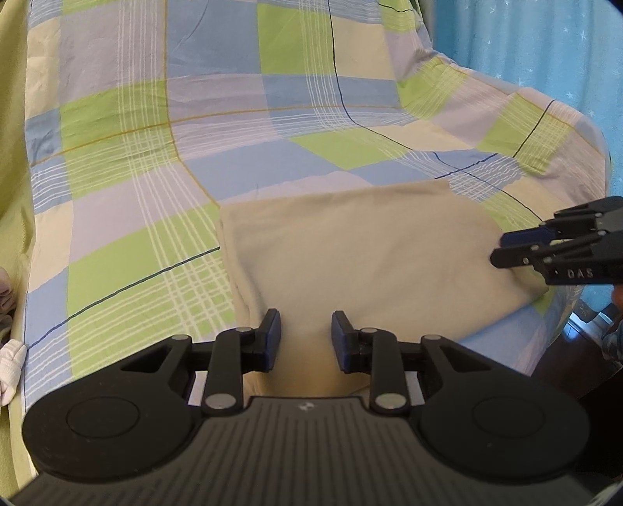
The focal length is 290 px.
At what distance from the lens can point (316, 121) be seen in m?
0.511

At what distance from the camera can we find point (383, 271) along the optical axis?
7.98 inches

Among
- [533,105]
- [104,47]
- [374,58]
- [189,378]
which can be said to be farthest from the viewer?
[374,58]

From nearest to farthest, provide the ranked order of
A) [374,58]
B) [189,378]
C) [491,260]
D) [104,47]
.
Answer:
1. [189,378]
2. [491,260]
3. [104,47]
4. [374,58]

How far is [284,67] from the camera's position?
1.514ft

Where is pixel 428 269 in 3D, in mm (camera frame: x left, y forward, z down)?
(-93, 208, 16)

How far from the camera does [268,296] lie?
173mm

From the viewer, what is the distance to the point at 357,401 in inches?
2.45

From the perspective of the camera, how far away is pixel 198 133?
40.3 cm

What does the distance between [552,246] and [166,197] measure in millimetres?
375

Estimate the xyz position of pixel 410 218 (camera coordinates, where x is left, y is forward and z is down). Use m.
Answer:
(-0.096, 0.256, -0.028)

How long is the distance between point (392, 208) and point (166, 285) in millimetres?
208

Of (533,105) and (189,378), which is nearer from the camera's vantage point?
(189,378)

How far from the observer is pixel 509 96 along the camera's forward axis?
43.9 centimetres

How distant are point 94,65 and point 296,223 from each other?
37.8cm

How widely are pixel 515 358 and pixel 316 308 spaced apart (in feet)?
0.529

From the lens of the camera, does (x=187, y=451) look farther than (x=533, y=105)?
No

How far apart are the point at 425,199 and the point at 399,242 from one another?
91 millimetres

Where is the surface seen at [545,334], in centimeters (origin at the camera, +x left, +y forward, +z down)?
(-21.7, 18.8, 7.7)

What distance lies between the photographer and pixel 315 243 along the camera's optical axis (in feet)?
0.723

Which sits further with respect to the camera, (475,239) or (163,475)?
(475,239)

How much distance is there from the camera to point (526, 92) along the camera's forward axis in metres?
0.411

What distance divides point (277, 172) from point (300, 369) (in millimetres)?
262
